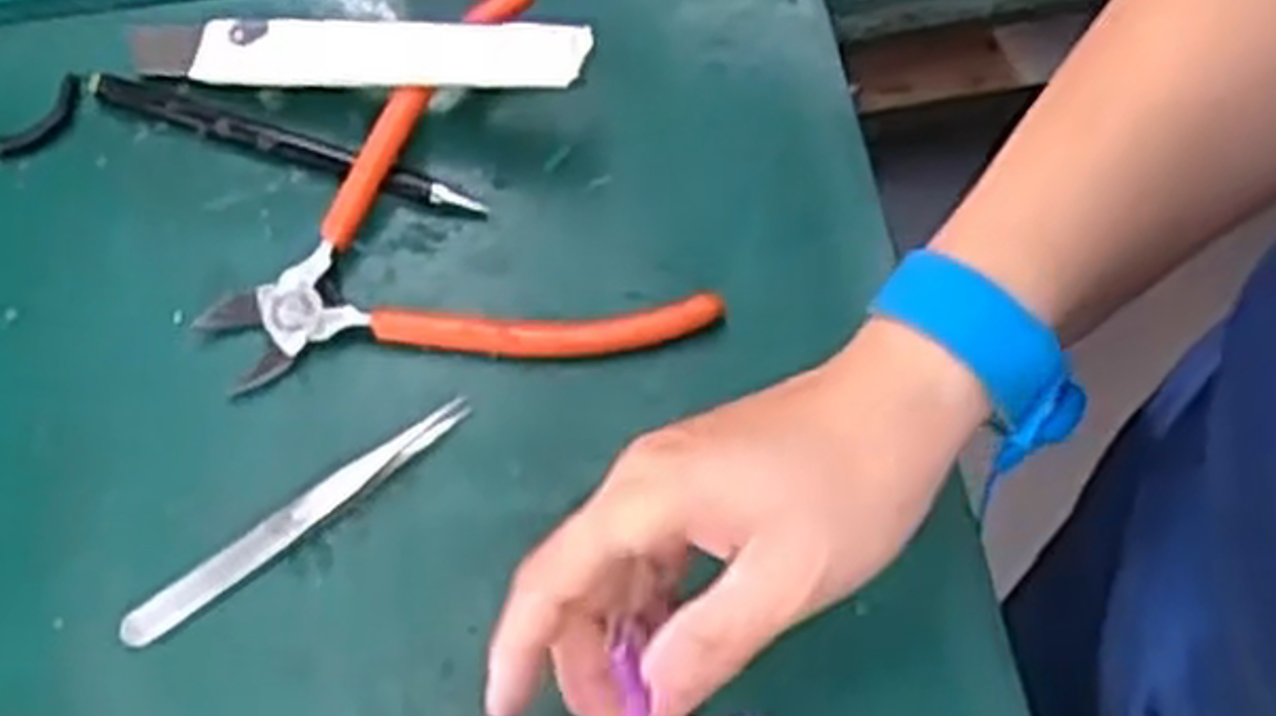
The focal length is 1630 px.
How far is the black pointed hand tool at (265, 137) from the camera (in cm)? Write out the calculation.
Opposite edges: (93, 79), (487, 209)
Real size across the view ~ 13.1 cm
Size in the image = sqrt((487 - 93)**2 + (209 - 79)**2) = 415 px
Distance from the camera = focal length * real size / size in the image = 1630 * 13.1 / 415 = 51.5 cm
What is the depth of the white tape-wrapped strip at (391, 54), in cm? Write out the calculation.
Opposite edges: (130, 51), (592, 51)
Real size across the view ~ 14.5 cm
Size in the image = 592 - 130 = 462 px
Distance from the camera = focal length * real size / size in the image = 1630 * 14.5 / 462 = 51.2 cm
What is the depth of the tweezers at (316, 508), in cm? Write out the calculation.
Opposite edges: (121, 642), (466, 401)
Real size across the view ~ 12.1 cm
Size in the image = sqrt((466 - 121)**2 + (642 - 401)**2) = 421 px
Distance from the camera = focal length * real size / size in the image = 1630 * 12.1 / 421 = 46.8 cm
